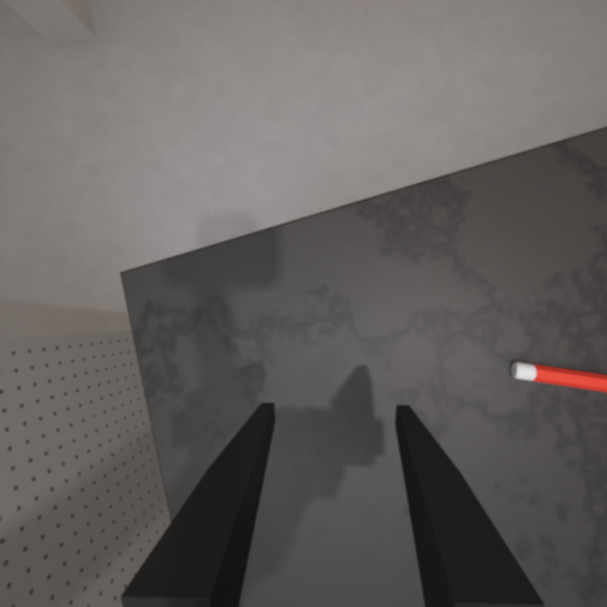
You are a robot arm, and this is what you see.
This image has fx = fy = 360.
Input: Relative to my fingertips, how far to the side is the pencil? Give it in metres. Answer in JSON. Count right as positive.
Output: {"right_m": 0.147}
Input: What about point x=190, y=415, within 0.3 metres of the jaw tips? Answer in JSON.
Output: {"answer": true}
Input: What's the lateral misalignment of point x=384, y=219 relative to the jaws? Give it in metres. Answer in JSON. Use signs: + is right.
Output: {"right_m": 0.031}
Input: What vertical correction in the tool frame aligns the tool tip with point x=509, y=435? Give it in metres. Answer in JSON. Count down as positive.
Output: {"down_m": 0.054}
